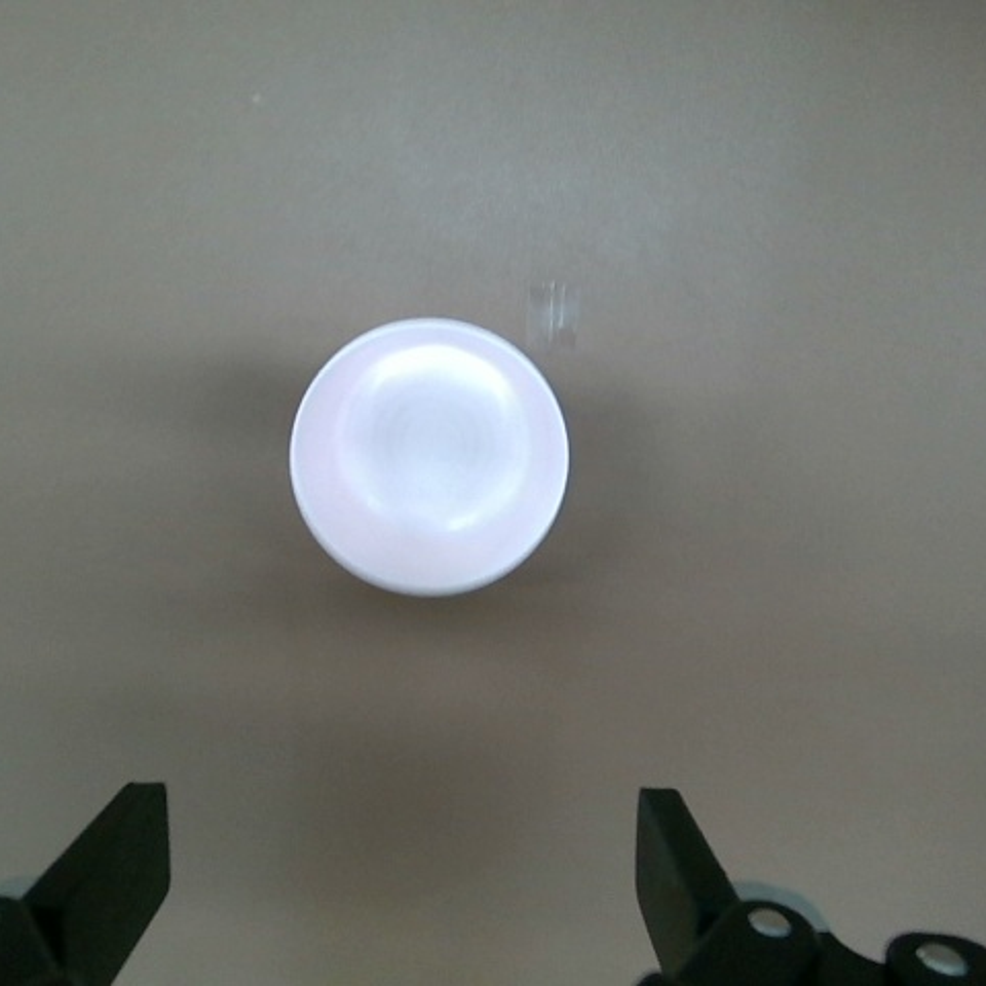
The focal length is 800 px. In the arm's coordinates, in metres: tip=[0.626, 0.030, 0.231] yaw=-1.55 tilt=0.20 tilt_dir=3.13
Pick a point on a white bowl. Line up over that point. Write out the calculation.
White bowl: at (430, 442)
Where the gripper would land: (437, 494)
Error right in the image ≈ -0.002 m
Error up in the image ≈ 0.026 m
Image right, in the arm's axes = (cos(yaw), sin(yaw)) = (cos(-1.55), sin(-1.55)) = (0.021, -1.000)
Image up, in the arm's axes = (-sin(yaw), cos(yaw)) = (1.000, 0.021)
Move = error right · image right + error up · image up = -0.002 · (0.021, -1.000) + 0.026 · (1.000, 0.021) = (0.026, 0.003) m
Goal = tip + move = (0.626, 0.030) + (0.026, 0.003) = (0.652, 0.033) m
Length of the move = √(0.026² + 0.003²) = 0.026 m
Lined up already (within 0.02 m)? 0.026 ≥ 0.02, so no
